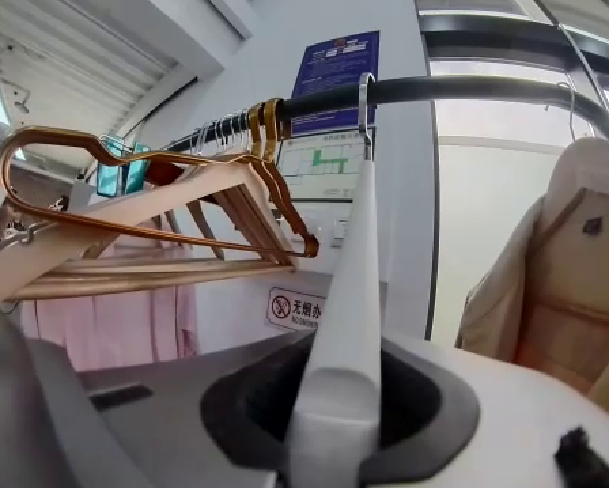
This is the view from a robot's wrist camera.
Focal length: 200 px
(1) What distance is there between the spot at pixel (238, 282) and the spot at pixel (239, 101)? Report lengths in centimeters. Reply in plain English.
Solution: The direct distance between the spot at pixel (238, 282) and the spot at pixel (239, 101) works out to 79.0 cm.
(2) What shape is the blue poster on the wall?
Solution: It is rectangular, looking slightly tilted in this view.
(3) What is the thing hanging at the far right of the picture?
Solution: A beige jacket or coat
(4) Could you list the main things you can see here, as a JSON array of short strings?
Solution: ["clothes hangers", "dark hanging rail", "beige garment", "pink garment", "blue poster", "floor plan sign", "no smoking sign", "window"]
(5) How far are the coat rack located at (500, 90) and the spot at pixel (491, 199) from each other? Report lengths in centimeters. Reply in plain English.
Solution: Taking depth into account, the coat rack located at (500, 90) and the spot at pixel (491, 199) are 70.0 cm apart.
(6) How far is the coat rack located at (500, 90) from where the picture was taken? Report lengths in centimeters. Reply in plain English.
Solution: The distance between the lens and the coat rack located at (500, 90) is 10.1 cm.
